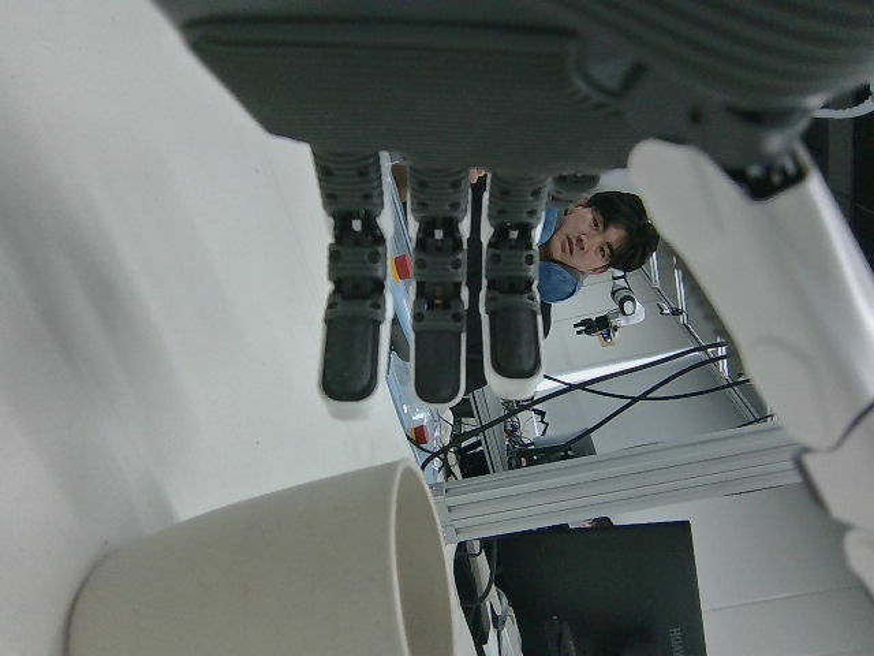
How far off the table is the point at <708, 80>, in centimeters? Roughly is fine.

It's 18cm up.

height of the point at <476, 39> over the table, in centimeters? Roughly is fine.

It's 15cm up.

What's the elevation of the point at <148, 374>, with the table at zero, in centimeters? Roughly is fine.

Its height is 0cm.

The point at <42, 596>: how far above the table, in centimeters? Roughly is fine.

Its height is 0cm.

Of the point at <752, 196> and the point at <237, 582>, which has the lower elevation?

The point at <237, 582> is lower.

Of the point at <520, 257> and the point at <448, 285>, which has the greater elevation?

It's the point at <520, 257>.

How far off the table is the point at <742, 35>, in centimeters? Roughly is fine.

It's 18cm up.

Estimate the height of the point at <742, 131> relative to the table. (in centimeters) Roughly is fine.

Its height is 18cm.

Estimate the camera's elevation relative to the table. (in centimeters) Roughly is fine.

It's 15cm up.

